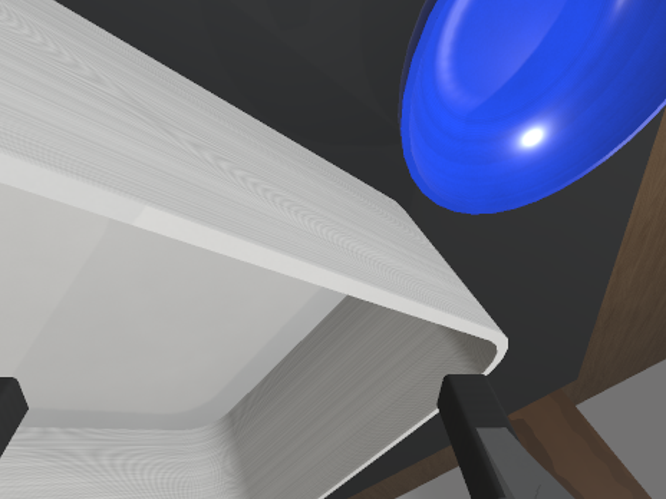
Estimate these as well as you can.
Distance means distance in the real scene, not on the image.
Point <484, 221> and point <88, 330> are 8.5 in apart.
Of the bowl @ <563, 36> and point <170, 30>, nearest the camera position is point <170, 30>.
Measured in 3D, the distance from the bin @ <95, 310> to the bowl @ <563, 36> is 8.9 in.
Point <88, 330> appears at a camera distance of 7.8 in.
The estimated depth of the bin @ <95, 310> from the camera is 7.5 in.
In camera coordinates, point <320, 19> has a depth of 5.8 in.
